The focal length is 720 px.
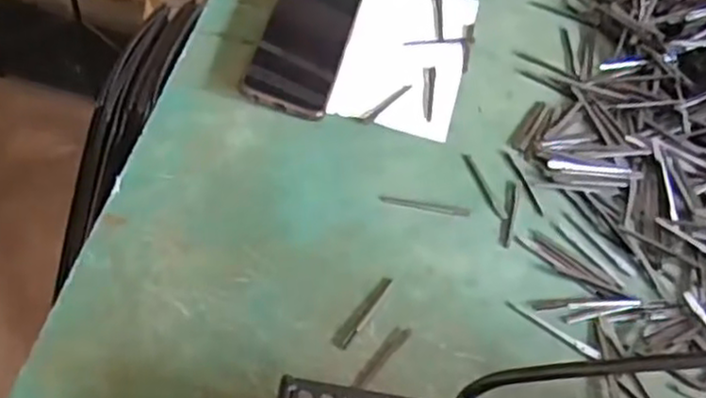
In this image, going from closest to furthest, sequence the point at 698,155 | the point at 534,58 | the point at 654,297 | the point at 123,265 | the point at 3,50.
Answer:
1. the point at 123,265
2. the point at 654,297
3. the point at 698,155
4. the point at 534,58
5. the point at 3,50

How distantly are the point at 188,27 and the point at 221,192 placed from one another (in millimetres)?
190

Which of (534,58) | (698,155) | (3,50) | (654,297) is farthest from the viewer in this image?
(3,50)

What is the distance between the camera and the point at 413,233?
54.7 cm

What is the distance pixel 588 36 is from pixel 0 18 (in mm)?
1128

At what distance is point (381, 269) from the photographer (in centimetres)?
52.1

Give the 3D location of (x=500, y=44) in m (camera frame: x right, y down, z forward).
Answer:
(0.140, -0.147, 0.700)

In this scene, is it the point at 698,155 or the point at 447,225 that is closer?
the point at 447,225

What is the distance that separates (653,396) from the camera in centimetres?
48.7

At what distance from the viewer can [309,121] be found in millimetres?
597

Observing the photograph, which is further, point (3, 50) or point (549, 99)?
point (3, 50)

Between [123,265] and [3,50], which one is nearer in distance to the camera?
[123,265]

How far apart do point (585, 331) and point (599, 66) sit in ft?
0.967

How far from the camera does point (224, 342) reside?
1.512 feet

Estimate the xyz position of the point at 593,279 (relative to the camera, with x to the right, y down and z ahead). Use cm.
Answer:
(17.6, 6.0, 53.9)

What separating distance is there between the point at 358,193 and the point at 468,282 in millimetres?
110

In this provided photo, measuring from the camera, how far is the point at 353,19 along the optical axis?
67.5 cm

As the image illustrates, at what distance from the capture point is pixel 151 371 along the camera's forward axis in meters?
0.439

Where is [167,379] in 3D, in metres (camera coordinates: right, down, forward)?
(-0.116, 0.113, 0.438)

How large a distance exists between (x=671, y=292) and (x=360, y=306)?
0.761ft

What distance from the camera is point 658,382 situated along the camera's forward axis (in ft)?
1.629

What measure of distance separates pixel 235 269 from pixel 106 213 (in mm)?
106

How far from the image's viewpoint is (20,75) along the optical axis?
139.2 centimetres
